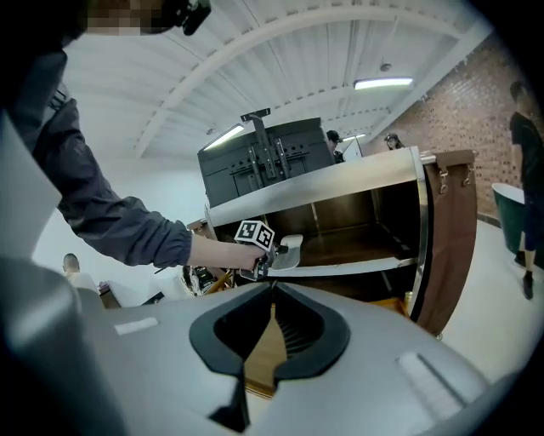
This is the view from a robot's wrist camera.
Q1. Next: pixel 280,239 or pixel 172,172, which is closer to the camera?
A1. Pixel 280,239.

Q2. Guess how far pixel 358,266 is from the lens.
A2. Around 35 cm.

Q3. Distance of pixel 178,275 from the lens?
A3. Around 162 cm.

